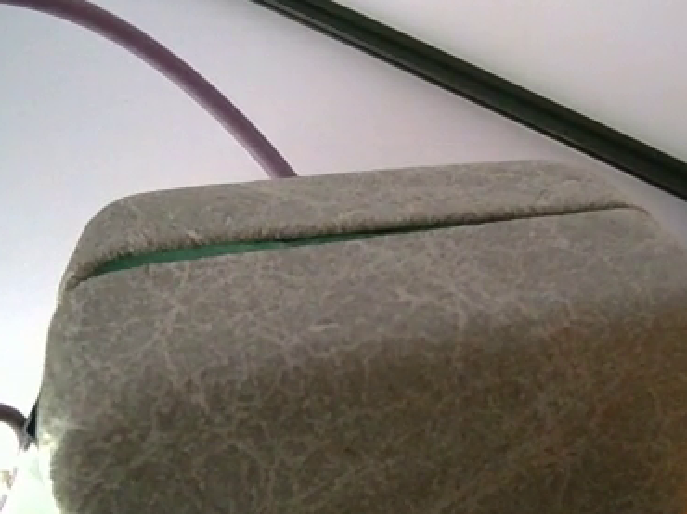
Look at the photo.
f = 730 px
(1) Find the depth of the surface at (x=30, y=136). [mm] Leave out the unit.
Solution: 825
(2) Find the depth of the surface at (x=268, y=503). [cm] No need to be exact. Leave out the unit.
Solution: 6
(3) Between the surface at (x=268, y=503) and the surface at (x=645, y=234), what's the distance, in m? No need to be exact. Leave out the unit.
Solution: 0.05
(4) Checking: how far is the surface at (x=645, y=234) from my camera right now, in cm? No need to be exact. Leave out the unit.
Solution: 7
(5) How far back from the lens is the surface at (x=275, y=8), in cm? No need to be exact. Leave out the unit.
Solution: 84
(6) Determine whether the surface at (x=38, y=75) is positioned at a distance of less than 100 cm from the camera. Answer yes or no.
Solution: yes
